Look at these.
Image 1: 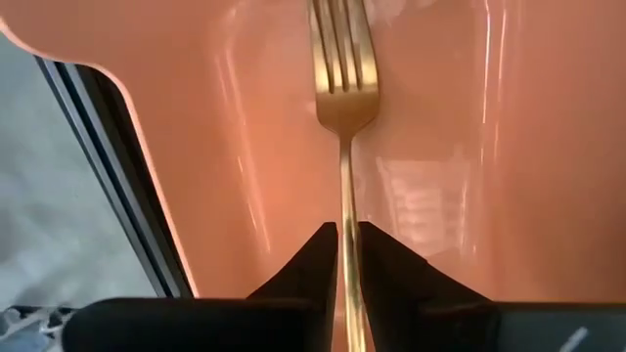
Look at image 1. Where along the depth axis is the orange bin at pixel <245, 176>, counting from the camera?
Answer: 6.7 inches
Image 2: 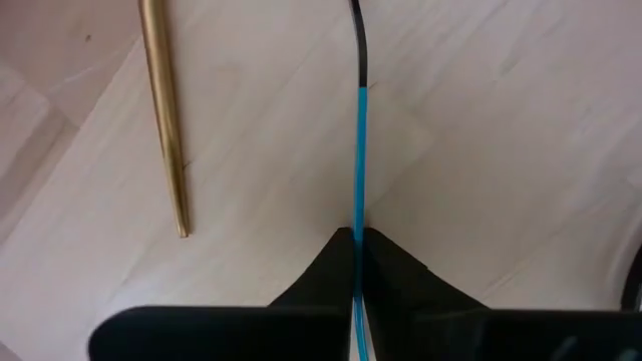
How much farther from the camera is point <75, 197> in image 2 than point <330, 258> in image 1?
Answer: 1.7 inches
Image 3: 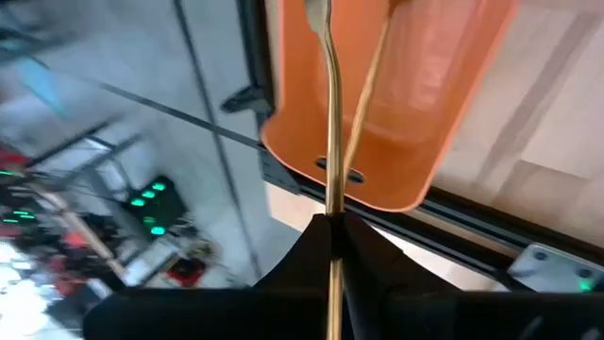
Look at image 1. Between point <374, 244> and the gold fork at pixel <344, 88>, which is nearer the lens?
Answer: point <374, 244>
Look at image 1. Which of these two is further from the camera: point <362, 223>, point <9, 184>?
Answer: point <9, 184>
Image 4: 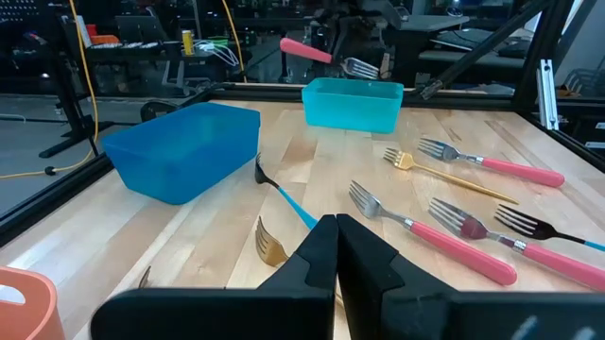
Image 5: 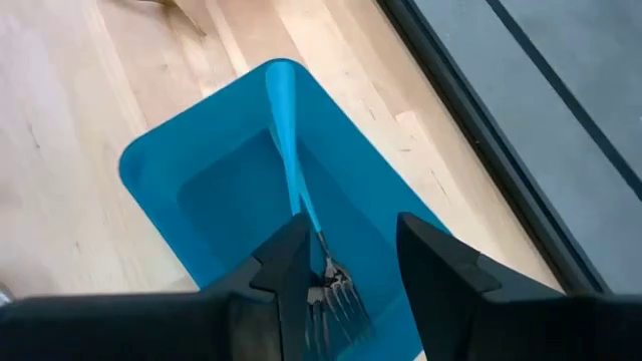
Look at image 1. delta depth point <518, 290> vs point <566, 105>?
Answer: 1.3 inches
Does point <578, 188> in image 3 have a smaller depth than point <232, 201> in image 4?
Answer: yes
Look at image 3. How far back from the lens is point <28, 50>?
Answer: 98.3 inches
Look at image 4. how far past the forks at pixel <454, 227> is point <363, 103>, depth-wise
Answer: 8.8 inches
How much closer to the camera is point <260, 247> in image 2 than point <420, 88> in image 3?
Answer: 5.4 inches
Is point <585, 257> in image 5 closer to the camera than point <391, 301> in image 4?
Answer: no
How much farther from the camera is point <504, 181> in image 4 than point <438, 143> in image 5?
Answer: 5.2 inches
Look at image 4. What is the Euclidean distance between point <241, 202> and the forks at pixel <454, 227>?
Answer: 9.5 inches
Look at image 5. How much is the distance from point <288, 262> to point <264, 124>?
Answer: 7.8 inches
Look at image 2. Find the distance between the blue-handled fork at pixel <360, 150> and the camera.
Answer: 3.9 inches
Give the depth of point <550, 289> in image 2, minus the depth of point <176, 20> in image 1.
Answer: -0.9 inches
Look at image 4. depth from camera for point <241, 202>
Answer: 14.8 inches
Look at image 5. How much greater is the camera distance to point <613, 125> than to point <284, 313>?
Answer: 44.9 inches
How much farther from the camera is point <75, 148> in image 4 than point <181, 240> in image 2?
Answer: 99.0 inches
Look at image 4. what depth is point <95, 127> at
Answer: 112.2 inches
